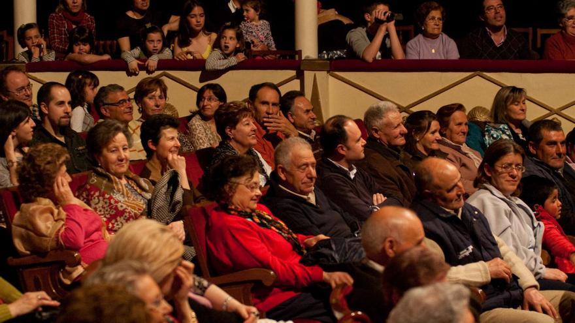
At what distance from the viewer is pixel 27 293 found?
18.9ft

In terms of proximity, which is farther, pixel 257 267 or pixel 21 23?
pixel 21 23

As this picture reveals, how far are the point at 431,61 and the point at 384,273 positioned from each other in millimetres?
7162

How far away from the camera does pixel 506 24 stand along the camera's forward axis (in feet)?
53.5

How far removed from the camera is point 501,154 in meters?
8.23

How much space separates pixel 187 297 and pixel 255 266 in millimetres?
1286

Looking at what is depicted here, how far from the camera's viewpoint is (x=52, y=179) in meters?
6.59

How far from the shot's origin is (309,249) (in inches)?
282

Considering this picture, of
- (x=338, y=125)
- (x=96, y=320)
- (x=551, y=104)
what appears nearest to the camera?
(x=96, y=320)

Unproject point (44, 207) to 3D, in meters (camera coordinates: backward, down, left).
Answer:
(-6.47, 0.19, 0.98)

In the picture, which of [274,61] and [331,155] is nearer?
[331,155]

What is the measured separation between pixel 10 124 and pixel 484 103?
5.10 meters

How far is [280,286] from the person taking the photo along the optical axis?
6.66 meters

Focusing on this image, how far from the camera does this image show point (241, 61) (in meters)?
12.0

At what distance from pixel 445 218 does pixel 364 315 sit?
132 centimetres

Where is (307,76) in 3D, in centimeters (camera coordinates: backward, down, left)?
(-1210, -64, -15)

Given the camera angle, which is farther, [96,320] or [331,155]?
[331,155]

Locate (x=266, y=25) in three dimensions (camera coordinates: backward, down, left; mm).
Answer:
(-12961, -1107, 167)

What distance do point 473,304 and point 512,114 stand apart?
558cm

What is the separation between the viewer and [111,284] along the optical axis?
390 cm

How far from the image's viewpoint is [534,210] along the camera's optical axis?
29.2ft

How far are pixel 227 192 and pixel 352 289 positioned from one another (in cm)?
73

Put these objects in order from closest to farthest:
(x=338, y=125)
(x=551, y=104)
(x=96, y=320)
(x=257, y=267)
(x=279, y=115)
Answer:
(x=96, y=320), (x=257, y=267), (x=338, y=125), (x=279, y=115), (x=551, y=104)
